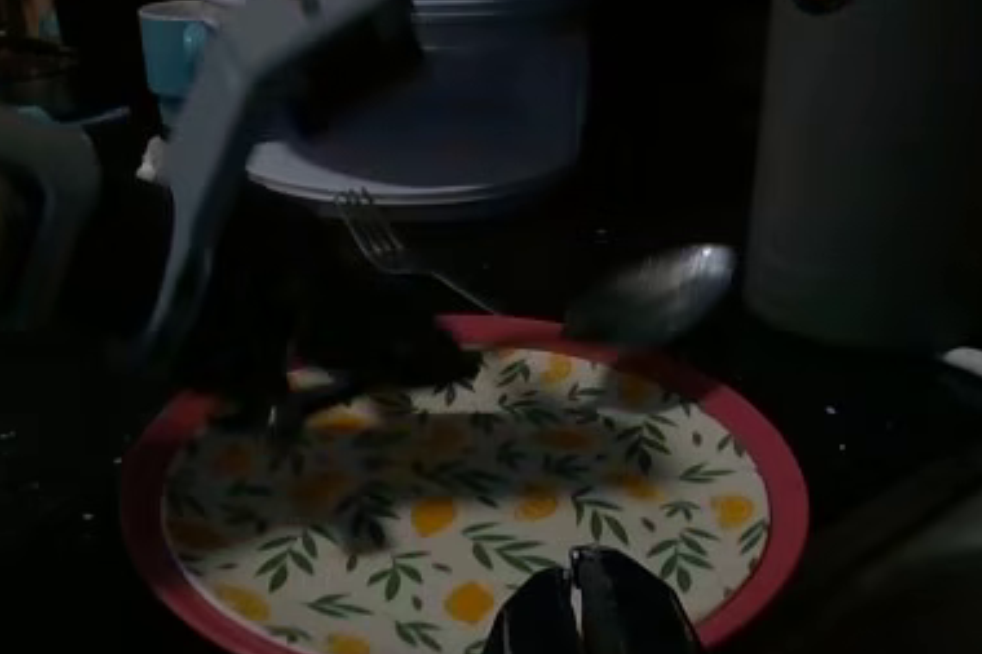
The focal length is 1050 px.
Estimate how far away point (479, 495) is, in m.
0.347
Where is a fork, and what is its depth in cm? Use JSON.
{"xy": [365, 221], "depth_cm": 55.7}
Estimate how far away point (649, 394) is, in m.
0.396
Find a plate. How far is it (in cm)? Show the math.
Position in the image: (352, 559)
Edge pixels: (145, 578), (781, 438)
Size in pixels = sqrt((781 - 145)^2 + (578 - 438)^2) = 651 px
Real size ≈ 21.0 cm
Distance = focal length * real size / size in pixels = 1050 * 21.0 / 651 = 33.9 cm
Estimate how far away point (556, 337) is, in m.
0.430
